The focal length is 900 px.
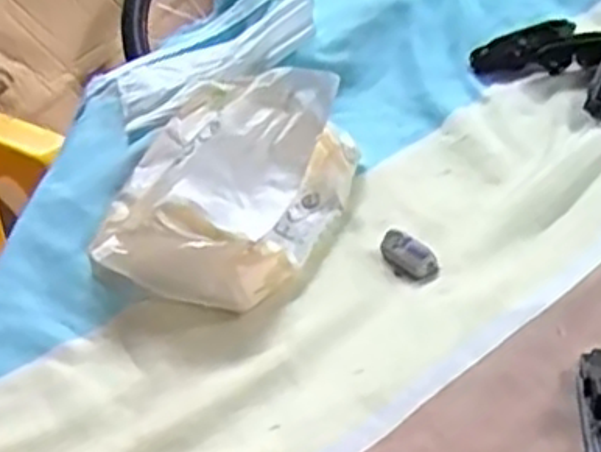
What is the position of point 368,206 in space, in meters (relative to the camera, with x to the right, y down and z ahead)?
(0.037, -0.010, 0.490)

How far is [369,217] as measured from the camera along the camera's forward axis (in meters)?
0.482

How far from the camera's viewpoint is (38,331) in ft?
1.436

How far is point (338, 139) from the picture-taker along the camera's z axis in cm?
49.6

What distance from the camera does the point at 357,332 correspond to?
41.0 cm

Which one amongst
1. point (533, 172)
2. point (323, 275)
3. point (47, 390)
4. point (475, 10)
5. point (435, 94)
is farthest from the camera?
point (475, 10)

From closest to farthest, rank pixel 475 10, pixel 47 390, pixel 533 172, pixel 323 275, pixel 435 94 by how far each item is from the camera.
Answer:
pixel 47 390 → pixel 323 275 → pixel 533 172 → pixel 435 94 → pixel 475 10

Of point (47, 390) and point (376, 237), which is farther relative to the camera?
point (376, 237)

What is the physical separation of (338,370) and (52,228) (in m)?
0.198

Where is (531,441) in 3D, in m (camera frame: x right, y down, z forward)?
(0.091, 0.085, 0.356)

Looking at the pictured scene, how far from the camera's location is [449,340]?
1.293 feet

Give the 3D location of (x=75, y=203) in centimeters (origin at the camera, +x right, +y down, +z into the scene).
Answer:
(-12.8, -1.3, 51.5)

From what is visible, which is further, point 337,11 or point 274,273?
point 337,11

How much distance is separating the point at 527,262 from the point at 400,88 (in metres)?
0.181

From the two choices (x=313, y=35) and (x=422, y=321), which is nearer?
(x=422, y=321)

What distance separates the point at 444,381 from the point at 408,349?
0.082ft

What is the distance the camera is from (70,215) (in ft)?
1.662

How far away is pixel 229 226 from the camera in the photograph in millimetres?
431

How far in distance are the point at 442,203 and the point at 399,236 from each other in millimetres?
49

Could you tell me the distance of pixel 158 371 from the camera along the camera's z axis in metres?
0.408

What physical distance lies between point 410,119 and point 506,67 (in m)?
0.082

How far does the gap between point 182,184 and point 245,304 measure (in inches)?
2.77

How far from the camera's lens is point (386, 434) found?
1.176ft
